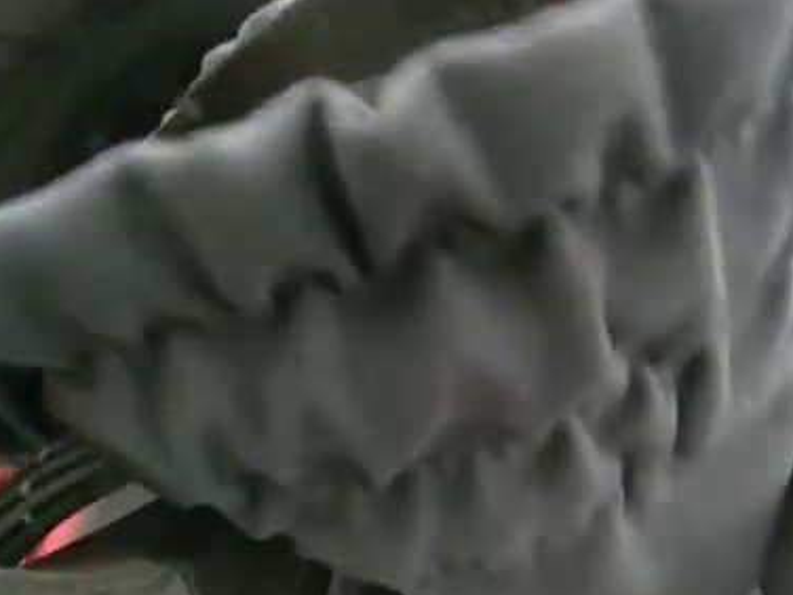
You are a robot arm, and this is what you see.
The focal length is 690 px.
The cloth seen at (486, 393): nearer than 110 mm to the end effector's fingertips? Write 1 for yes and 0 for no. 1
